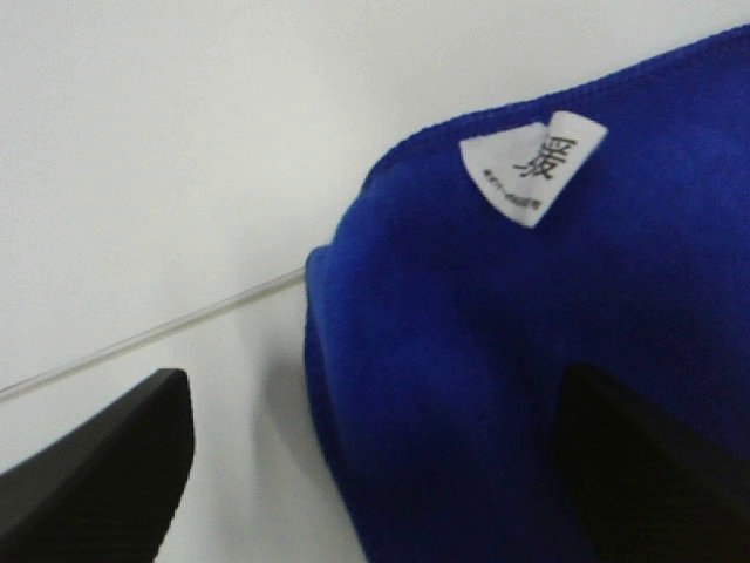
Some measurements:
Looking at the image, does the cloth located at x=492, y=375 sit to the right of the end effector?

yes

